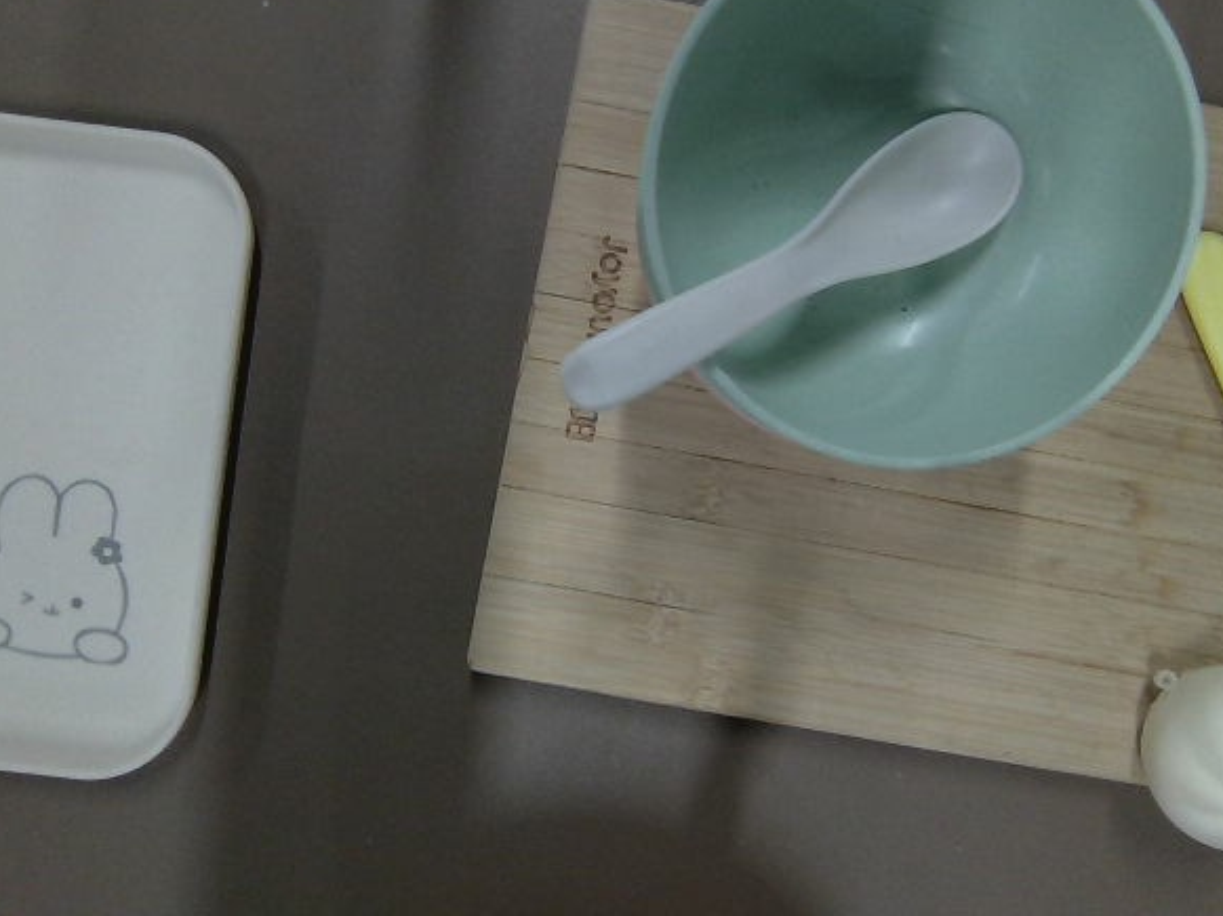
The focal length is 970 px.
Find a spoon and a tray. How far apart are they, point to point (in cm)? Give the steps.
Spoon: pixel (918, 182), depth: about 27.0 cm
Tray: pixel (97, 434), depth: about 33.7 cm
Gap across the image: about 27.6 cm
Depth gap = 33.7 - 27.0 = 6.7 cm
Total distance = sqrt(gap across the image^2 + depth gap^2) = sqrt(27.6^2 + 6.7^2) = 28.4 cm
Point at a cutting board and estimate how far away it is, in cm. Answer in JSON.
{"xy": [834, 580], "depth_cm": 33.3}
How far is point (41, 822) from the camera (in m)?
0.33
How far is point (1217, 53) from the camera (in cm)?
35.1
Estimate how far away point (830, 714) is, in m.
0.33
